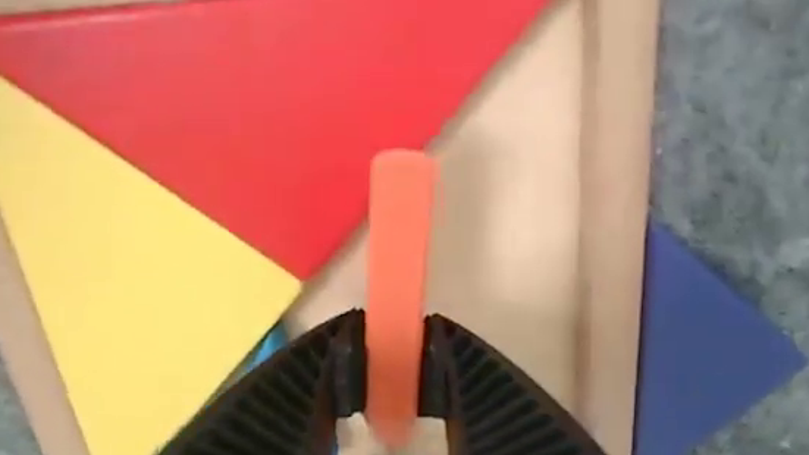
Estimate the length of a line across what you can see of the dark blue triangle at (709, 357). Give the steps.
Real span ≈ 3.5 cm
Edges: (642, 353), (801, 364)
Apparent span = √((801 − 642)² + (364 − 353)²) = 159 px
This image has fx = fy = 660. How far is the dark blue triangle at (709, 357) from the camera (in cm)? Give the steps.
Depth = focal length × real span / apparent span = 660 × 3.5 / 159 = 14.5 cm
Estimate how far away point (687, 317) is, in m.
0.137
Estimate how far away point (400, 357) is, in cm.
11.7
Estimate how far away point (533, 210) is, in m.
0.130
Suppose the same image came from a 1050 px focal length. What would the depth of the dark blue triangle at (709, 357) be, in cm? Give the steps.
Depth = focal length × real span / apparent span = 1050 × 3.5 / 159 = 23.1 cm
